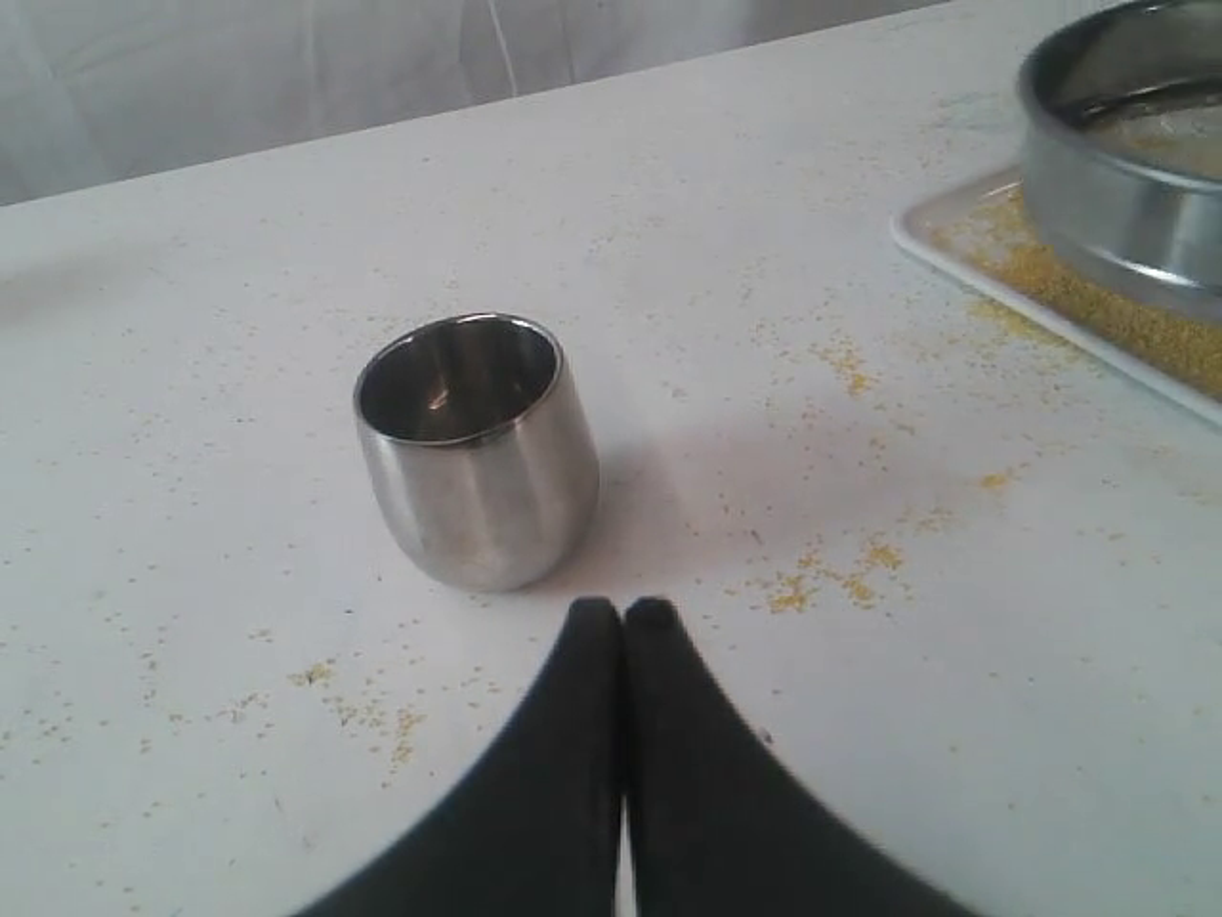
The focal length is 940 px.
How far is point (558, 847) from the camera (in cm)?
6.7
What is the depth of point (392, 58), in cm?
73.3
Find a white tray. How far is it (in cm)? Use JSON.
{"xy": [923, 228], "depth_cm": 46.4}
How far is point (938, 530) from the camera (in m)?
0.32
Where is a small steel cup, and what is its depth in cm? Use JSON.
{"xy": [478, 444], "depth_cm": 26.8}
